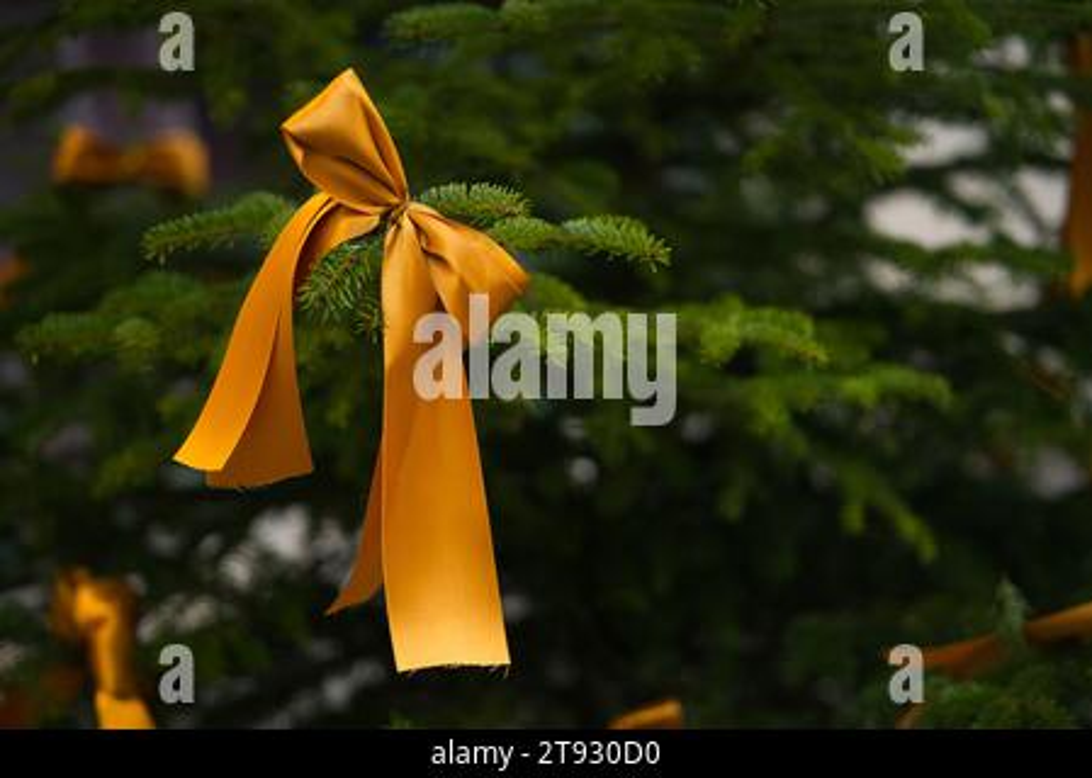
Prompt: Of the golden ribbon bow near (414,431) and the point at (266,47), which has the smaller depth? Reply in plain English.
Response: In the comparison between the golden ribbon bow near (414,431) and the point at (266,47), the closer to the camera is the golden ribbon bow near (414,431).

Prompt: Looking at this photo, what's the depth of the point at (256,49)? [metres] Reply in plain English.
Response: Seen from the camera, the point at (256,49) lies at a depth of 1.057 meters.

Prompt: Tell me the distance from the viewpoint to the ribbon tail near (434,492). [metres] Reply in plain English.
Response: The range from the camera to the ribbon tail near (434,492) is 0.807 meters.

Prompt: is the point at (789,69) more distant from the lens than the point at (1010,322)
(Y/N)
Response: N

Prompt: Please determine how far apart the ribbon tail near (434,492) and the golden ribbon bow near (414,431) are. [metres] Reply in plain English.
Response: As the crow flies, the ribbon tail near (434,492) to the golden ribbon bow near (414,431) is 0.023 meters.

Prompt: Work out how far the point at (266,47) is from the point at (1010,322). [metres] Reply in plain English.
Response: The point at (266,47) and the point at (1010,322) sit about 0.405 meters from each other.

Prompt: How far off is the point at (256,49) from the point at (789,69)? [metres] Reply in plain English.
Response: The estimated distance from the point at (256,49) to the point at (789,69) is 0.250 meters.

